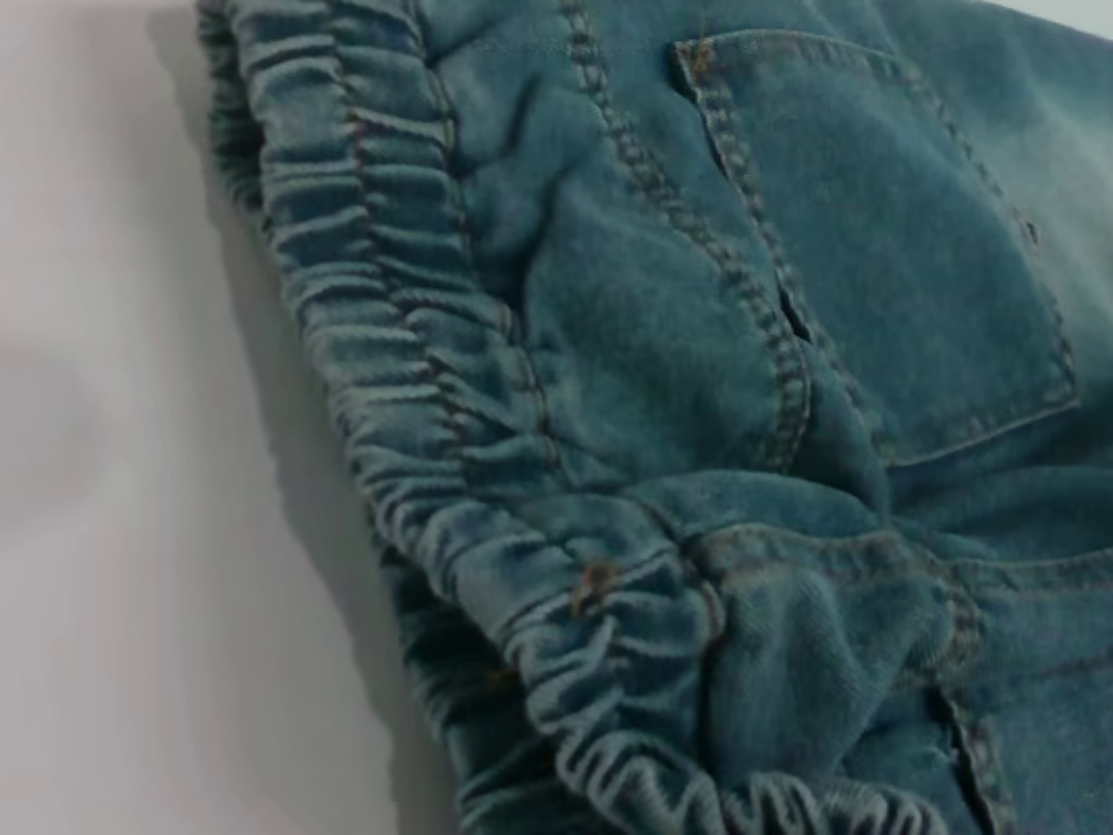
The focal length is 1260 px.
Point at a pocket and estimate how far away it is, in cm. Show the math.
Location: (902, 252)
Endpoints: (800, 33), (993, 436)
Size in pixels = √((993 − 800)² + (436 − 33)²) = 447 px
Actual size ≈ 12.2 cm
Depth = focal length × actual size / size in pixels = 1260 × 12.2 / 447 = 34.4 cm
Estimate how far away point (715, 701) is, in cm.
21.9
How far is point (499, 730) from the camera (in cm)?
21.5
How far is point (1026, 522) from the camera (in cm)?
29.7
